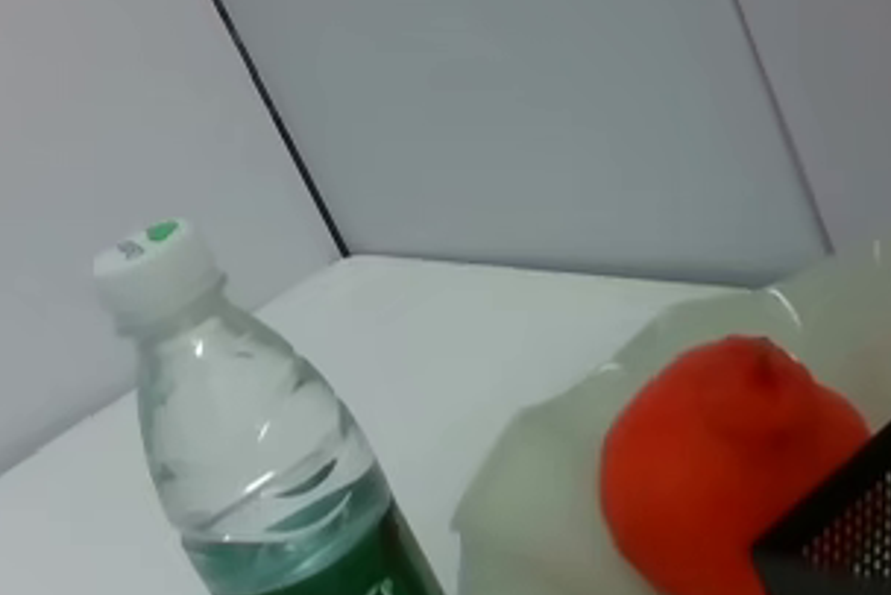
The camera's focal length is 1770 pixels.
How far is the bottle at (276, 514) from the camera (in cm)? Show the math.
Actual size ≈ 5.7 cm
Opposite edges: (191, 560), (375, 463)
Apparent size = √((375 − 191)² + (560 − 463)²) = 208 px
Depth = focal length × actual size / apparent size = 1770 × 5.7 / 208 = 48.5 cm
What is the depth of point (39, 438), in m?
0.974
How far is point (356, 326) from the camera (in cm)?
92.3
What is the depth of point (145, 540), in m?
0.786
